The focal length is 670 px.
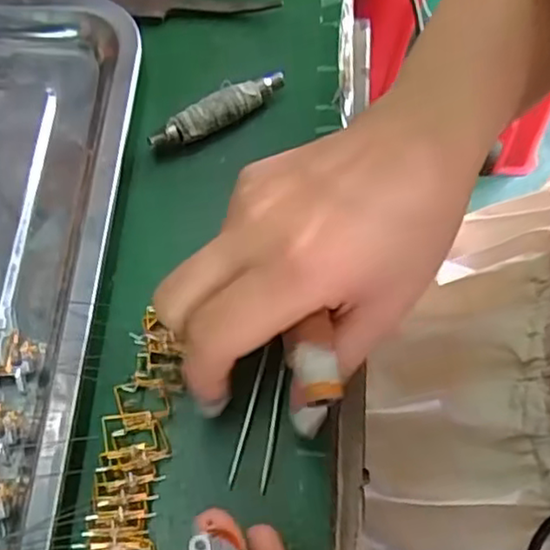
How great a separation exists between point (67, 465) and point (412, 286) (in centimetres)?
14.1

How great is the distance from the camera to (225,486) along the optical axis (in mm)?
261

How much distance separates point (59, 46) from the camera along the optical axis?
1.141 feet

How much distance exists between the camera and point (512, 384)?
0.378 metres

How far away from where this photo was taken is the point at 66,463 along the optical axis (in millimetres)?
244

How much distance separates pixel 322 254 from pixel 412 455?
0.924 feet

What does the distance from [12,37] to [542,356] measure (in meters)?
0.325

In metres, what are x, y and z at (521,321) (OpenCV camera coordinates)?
(0.137, 0.026, 0.390)

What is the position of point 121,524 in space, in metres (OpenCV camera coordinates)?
(-0.057, 0.091, 0.242)

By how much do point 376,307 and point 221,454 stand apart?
89 millimetres

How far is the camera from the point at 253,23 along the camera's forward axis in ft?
1.184

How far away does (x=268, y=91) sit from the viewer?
330 millimetres

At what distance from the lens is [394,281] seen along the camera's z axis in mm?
224

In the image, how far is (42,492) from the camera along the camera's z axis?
24.1 cm

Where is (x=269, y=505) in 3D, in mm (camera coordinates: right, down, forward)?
(-3, 88, 258)

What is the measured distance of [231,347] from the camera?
218 millimetres
